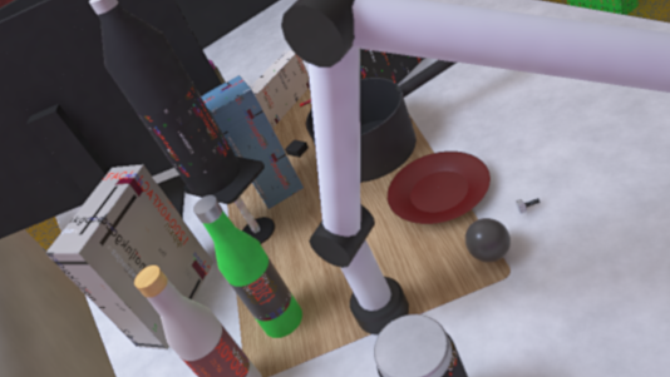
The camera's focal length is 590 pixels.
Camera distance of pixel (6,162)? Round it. ~102 cm
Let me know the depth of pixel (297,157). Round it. ~110 cm
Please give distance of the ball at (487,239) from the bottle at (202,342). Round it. ~36 cm
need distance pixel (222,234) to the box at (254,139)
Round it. ~28 cm
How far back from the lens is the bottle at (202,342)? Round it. ~67 cm
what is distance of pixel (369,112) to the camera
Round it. ~108 cm
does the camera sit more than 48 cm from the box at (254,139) Yes
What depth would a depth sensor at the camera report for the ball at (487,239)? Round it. ~74 cm
